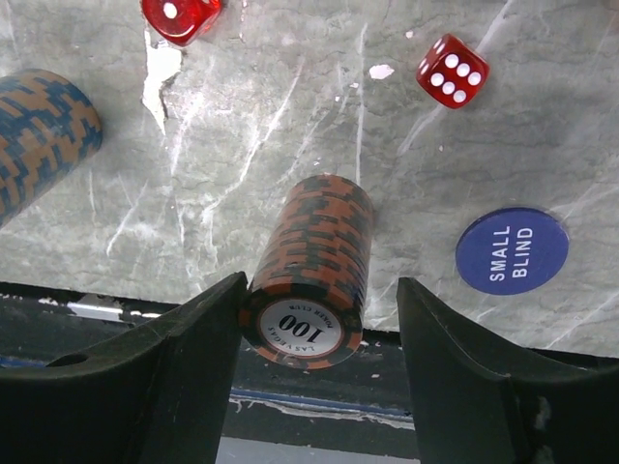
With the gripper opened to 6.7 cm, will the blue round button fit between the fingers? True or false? true
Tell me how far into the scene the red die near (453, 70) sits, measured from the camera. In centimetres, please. 13.2
